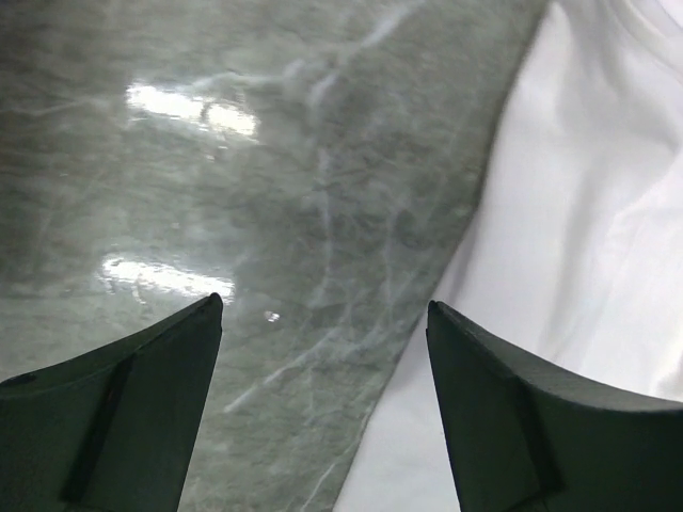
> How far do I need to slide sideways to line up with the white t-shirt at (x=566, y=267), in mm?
138 mm right to line up with the white t-shirt at (x=566, y=267).
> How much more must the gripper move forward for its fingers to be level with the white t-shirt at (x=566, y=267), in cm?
7.2 cm or so.
